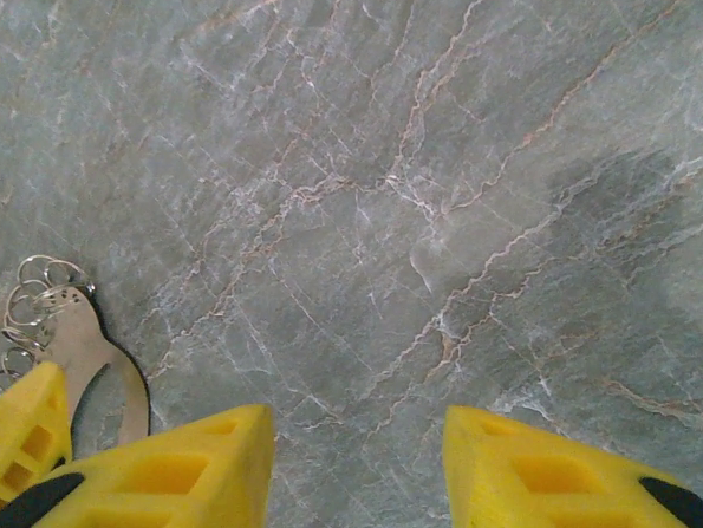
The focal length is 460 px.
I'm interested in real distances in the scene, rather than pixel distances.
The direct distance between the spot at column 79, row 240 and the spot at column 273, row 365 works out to 11.7 centimetres.
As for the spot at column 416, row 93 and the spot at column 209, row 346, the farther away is the spot at column 209, row 346.
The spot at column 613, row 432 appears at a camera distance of 11.7 centimetres.
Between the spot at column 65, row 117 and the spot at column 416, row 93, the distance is 16.8 centimetres.
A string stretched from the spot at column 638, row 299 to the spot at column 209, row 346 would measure 14.5 centimetres.
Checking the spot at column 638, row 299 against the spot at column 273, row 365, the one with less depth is the spot at column 638, row 299.
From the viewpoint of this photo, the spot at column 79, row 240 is 21.3 centimetres away.
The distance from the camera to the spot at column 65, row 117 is 20.8 centimetres.
